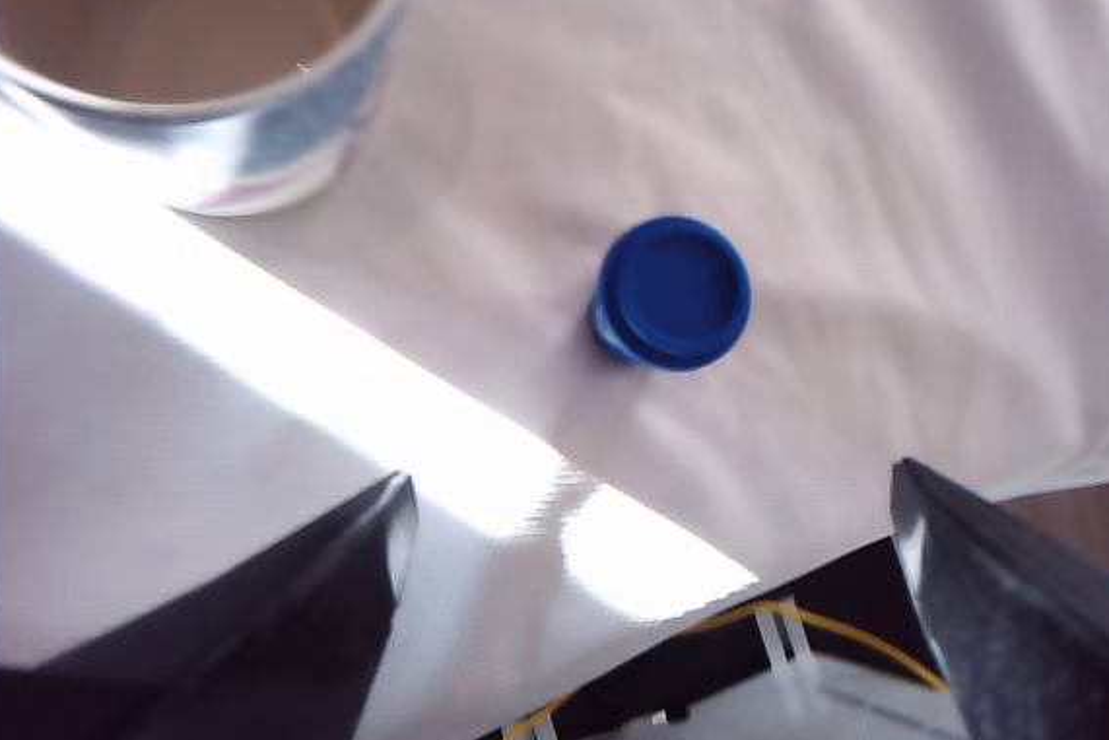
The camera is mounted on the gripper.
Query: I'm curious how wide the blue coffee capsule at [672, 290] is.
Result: Best guess: 3.4 cm.
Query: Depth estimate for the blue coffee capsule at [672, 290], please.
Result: 19.1 cm.
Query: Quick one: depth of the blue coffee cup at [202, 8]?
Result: Depth: 20.4 cm.
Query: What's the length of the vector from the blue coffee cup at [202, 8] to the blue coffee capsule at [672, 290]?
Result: I get 12.7 cm.
